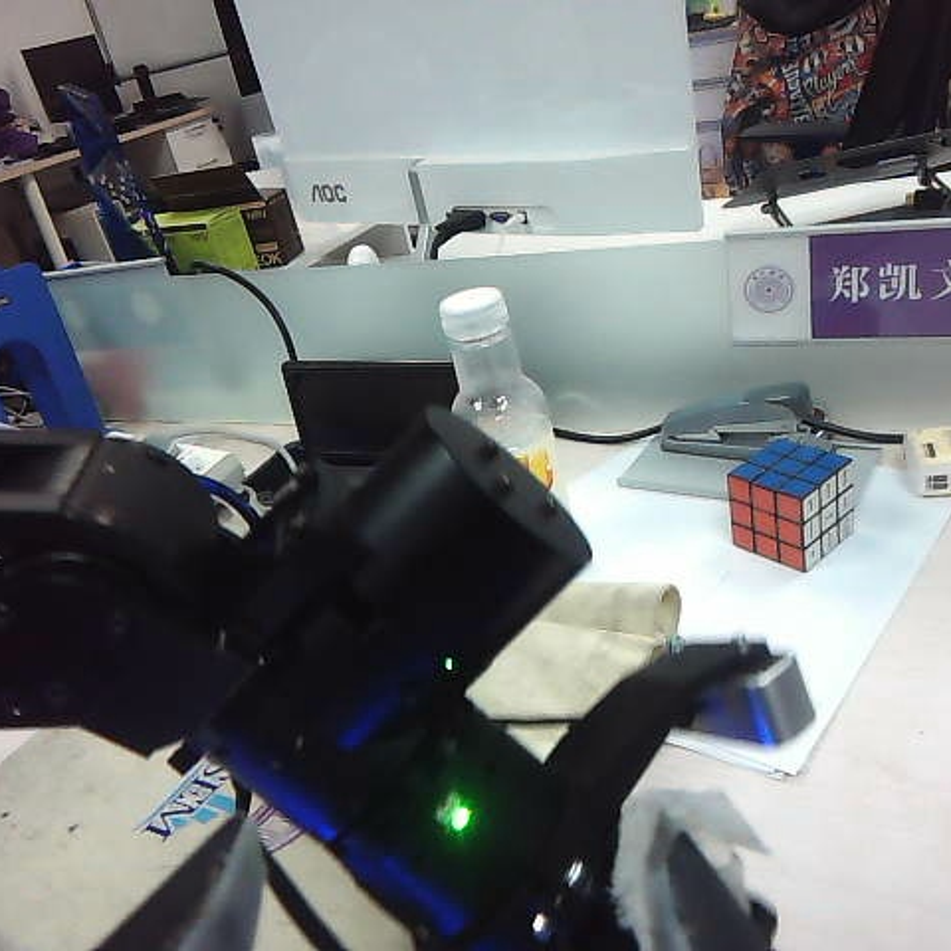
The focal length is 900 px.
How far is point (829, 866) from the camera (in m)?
0.41
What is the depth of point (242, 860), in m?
0.09
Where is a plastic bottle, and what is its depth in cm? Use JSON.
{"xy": [502, 401], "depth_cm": 57.0}
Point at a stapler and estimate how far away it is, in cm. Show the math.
Location: (728, 426)
Opposite edges: (663, 444), (811, 408)
Size in the image = √((811 - 663)² + (444 - 408)²) = 152 px
Real size ≈ 12.1 cm
Distance = focal length · real size / size in the image = 900 · 12.1 / 152 = 71.6 cm
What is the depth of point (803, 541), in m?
0.57
